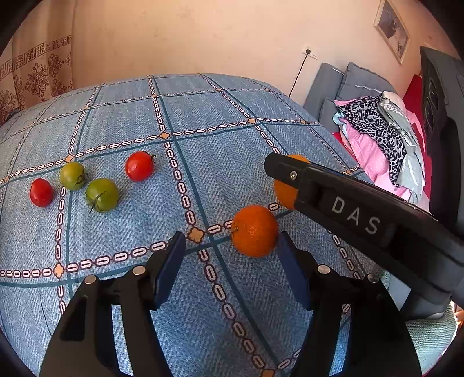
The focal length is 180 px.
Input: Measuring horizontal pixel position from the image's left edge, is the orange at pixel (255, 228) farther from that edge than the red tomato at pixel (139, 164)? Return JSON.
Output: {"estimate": "yes"}
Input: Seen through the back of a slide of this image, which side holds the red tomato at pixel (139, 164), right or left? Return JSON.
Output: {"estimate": "right"}
